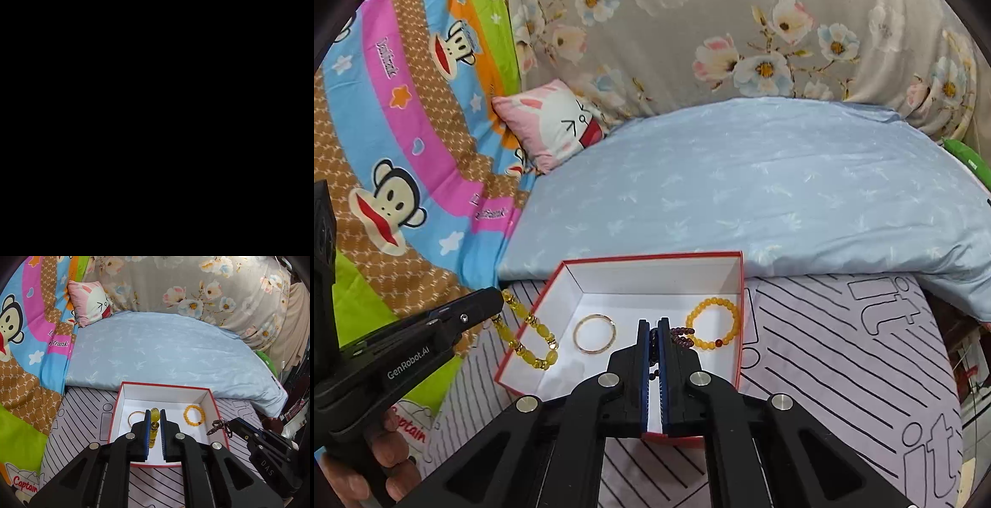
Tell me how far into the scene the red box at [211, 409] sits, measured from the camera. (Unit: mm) 269 mm
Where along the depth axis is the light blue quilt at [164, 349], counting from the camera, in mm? 475 mm
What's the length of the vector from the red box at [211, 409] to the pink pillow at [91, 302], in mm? 838 mm
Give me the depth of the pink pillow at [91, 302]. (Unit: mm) 552 mm
